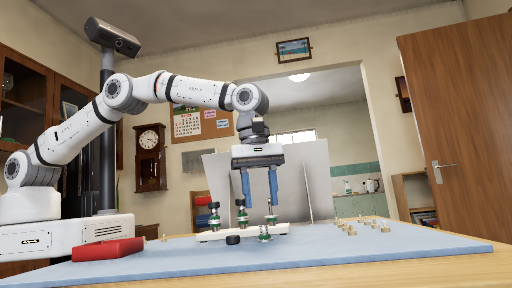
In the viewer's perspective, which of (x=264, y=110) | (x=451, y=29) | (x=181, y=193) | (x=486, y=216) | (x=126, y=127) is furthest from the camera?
(x=126, y=127)

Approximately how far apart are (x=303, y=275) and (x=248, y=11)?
264.1 centimetres

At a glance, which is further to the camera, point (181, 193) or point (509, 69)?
point (181, 193)

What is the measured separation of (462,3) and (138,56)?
334.0cm

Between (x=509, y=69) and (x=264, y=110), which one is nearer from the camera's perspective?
(x=264, y=110)

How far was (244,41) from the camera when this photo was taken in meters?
2.990

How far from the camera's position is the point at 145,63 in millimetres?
3110

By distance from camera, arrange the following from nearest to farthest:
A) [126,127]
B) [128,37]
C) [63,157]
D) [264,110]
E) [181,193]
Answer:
[264,110] < [63,157] < [128,37] < [181,193] < [126,127]

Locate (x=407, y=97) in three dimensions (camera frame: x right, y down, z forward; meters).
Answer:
(1.405, -0.431, 2.621)

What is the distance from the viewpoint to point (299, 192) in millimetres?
975

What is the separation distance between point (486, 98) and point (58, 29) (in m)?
3.449

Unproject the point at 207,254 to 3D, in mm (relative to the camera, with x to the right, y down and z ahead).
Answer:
(-83, 190, 486)

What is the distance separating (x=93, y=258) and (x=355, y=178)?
200.26 inches

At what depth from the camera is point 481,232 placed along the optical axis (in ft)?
6.223

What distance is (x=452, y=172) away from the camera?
199.9cm

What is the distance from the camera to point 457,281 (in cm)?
25.2

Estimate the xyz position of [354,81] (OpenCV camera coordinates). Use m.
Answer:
(1.563, -0.992, 4.485)

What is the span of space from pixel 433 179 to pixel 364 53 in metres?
1.388

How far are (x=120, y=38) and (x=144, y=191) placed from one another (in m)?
1.947

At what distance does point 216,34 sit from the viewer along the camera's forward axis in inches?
113.23

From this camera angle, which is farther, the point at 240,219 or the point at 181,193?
the point at 181,193

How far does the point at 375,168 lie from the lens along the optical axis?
513.9 centimetres

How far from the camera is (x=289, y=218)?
101.1 centimetres
